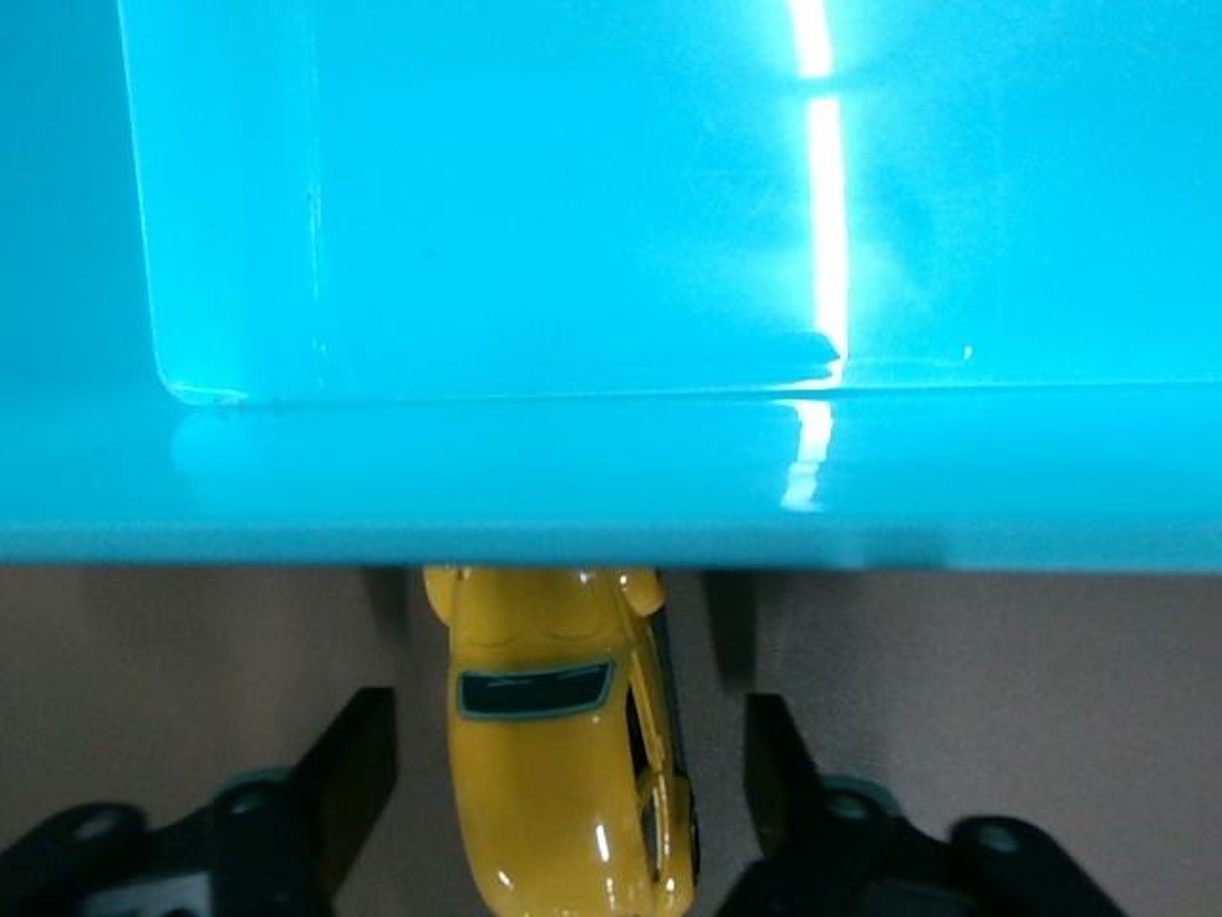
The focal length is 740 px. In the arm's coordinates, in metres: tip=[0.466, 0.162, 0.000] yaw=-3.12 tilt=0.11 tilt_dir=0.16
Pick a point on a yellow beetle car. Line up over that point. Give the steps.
Yellow beetle car: at (564, 755)
Spot straight below the gripper: (570, 746)
Error right in the picture ≈ 0.003 m
Error up in the picture ≈ 0.011 m
Picture right, in the arm's axes = (cos(yaw), sin(yaw)) = (cos(-3.12), sin(-3.12)) = (-1.000, -0.022)
Picture up, in the arm's axes = (-sin(yaw), cos(yaw)) = (0.022, -1.000)
Move = error right × picture right + error up × picture up = 0.003 × (-1.000, -0.022) + 0.011 × (0.022, -1.000) = (-0.003, -0.011) m
New position = tip + move = (0.466, 0.162) + (-0.003, -0.011) = (0.463, 0.151) m
Distance to move = √((-0.003)² + (-0.011)²) = 0.011 m
Lined up before the move (within 0.02 m)? 0.011 < 0.02, so yes
